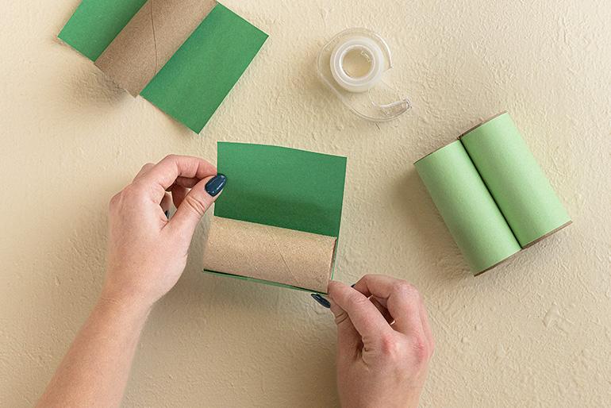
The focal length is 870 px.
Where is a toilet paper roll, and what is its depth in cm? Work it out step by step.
Pixel: (515, 178)
Opposite edges: (482, 123), (548, 234)
Size in the image = √((548 − 482)² + (234 − 123)²) = 129 px
True size ≈ 10.2 cm
Distance from the camera = focal length × true size ÷ size in the image = 870 × 10.2 ÷ 129 = 68.8 cm
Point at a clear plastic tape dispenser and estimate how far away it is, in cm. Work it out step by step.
Pixel: (361, 75)
Opposite edges: (335, 36), (391, 119)
Size in the image = √((391 − 335)² + (119 − 36)²) = 100 px
True size ≈ 8.4 cm
Distance from the camera = focal length × true size ÷ size in the image = 870 × 8.4 ÷ 100 = 73.1 cm
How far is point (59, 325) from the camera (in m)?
0.729
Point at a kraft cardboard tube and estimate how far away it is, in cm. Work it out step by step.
Pixel: (269, 253)
Opposite edges: (207, 242), (331, 264)
Size in the image = √((331 − 207)² + (264 − 242)²) = 126 px
True size ≈ 9.7 cm
Distance from the camera = focal length × true size ÷ size in the image = 870 × 9.7 ÷ 126 = 67.0 cm
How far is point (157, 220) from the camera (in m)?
0.659
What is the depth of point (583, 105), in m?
0.718
